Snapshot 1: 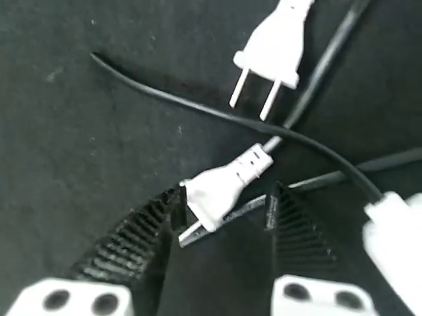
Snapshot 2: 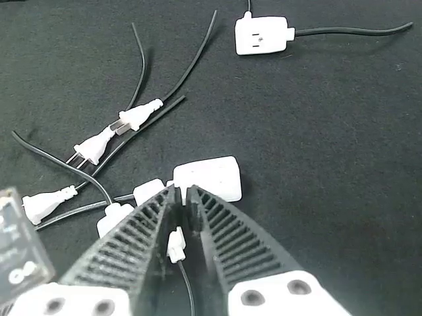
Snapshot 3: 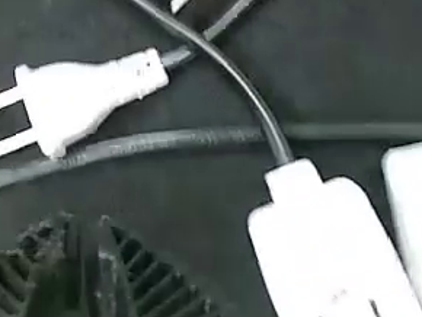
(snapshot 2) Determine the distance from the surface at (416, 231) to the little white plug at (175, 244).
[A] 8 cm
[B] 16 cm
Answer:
B
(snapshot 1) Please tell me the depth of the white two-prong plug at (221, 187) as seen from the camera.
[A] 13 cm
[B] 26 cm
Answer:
A
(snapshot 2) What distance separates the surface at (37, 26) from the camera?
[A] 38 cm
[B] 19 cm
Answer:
A
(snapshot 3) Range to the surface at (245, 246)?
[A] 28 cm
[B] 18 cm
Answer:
B
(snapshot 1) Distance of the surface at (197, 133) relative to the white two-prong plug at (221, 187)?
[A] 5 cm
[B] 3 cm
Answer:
B
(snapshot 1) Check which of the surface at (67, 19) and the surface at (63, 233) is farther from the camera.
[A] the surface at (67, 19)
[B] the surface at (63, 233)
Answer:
B
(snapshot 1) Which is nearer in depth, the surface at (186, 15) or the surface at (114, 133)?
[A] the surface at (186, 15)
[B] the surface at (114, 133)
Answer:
A
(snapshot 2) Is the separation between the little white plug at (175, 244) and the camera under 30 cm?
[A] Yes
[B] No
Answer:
A
